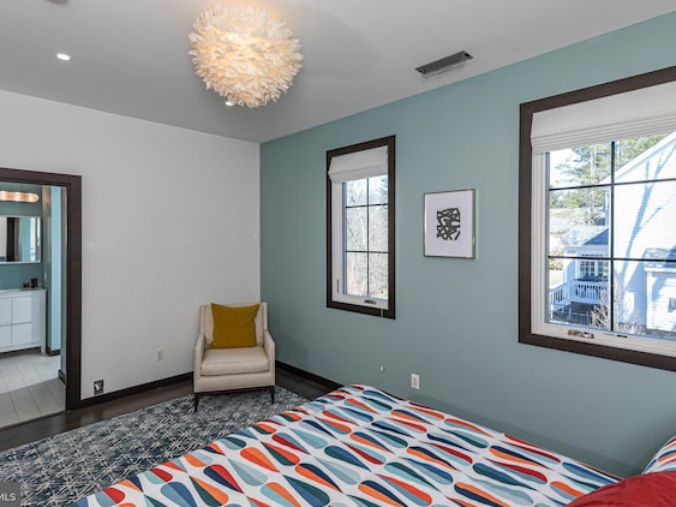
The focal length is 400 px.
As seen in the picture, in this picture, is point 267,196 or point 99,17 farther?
point 267,196

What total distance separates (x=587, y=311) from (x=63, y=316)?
169 inches

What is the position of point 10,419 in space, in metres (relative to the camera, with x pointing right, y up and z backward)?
(-2.72, -1.38, -3.18)

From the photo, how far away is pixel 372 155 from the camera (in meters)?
3.59

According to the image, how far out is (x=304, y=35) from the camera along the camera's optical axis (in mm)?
2291

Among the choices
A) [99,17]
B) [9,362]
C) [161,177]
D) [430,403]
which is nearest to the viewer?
[99,17]

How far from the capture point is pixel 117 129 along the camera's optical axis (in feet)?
12.0

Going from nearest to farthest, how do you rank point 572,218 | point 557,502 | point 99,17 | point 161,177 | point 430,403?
point 557,502 → point 99,17 → point 572,218 → point 430,403 → point 161,177

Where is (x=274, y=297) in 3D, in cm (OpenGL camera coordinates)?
(-76, -52, -466)

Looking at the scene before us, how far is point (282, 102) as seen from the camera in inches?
133

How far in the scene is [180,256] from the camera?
4.15m

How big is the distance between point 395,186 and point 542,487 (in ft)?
8.04

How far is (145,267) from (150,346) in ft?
2.65

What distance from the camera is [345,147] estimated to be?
3.83 metres

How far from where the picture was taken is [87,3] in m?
1.95

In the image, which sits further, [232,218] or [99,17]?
[232,218]

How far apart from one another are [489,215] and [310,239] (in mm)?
1932

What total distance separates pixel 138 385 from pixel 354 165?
302 centimetres

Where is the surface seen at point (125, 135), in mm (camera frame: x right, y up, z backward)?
(-2045, 1137, -3721)

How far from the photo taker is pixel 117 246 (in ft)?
12.1

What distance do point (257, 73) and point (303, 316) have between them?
2.97 m

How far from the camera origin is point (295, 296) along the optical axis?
4.39 metres
